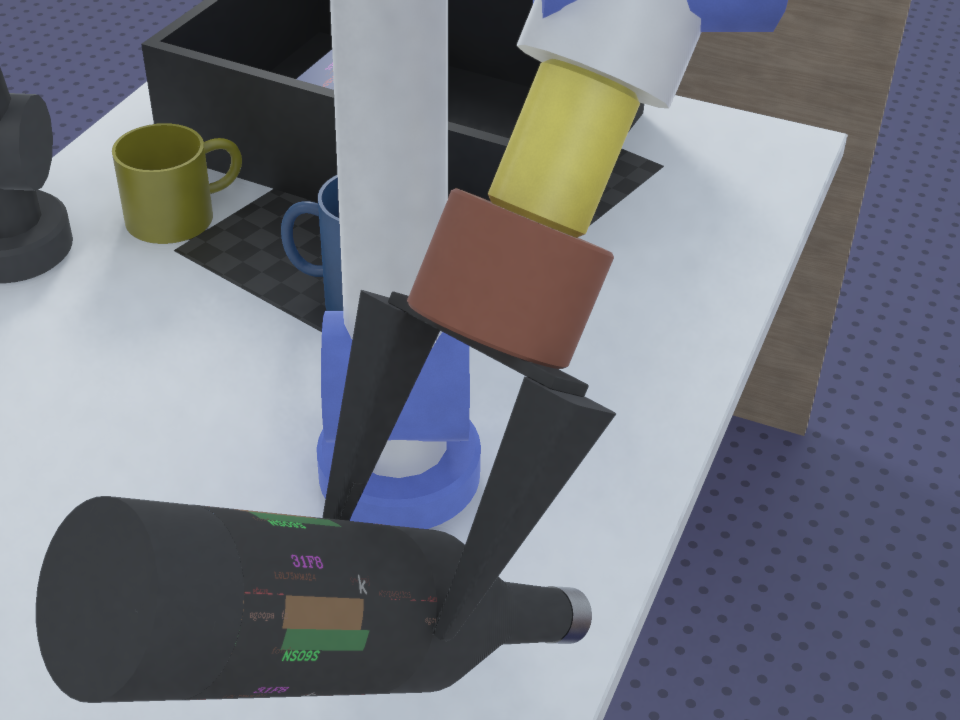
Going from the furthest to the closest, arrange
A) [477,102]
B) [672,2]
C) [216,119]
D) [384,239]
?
[477,102], [216,119], [384,239], [672,2]

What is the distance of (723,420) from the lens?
1.090 meters

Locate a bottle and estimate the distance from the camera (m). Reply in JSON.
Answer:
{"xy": [266, 606], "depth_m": 0.525}

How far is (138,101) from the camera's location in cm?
143.9

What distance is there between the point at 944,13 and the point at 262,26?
2135mm

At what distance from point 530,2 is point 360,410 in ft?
2.861

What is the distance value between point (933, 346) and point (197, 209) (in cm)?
138.8

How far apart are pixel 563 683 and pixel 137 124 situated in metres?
0.793

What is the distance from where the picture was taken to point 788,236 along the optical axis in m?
1.279

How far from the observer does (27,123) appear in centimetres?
113.9

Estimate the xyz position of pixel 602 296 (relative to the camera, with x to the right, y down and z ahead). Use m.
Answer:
(0.108, -0.056, 1.205)

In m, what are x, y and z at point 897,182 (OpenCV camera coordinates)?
(0.783, -0.333, 2.572)

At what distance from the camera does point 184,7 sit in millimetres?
3047

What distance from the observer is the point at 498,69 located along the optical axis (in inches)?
58.02

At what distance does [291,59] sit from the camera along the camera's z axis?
1504 millimetres

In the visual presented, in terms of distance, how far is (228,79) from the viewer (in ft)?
4.137

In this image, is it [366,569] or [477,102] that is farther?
[477,102]

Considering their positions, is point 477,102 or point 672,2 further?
point 477,102
